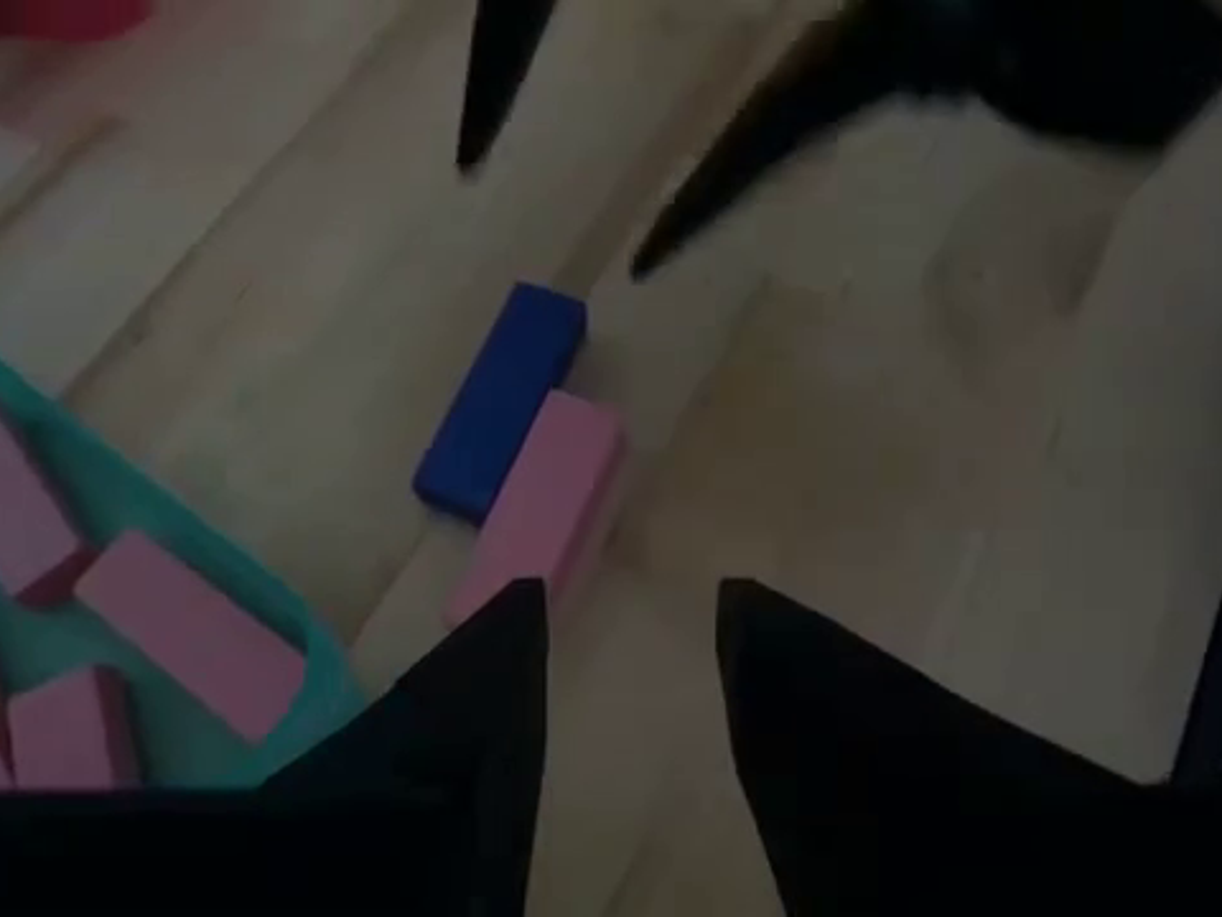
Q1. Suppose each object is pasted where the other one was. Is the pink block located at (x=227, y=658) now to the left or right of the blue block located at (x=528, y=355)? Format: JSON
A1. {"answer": "right"}

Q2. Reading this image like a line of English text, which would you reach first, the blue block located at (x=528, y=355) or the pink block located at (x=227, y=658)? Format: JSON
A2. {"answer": "the pink block"}

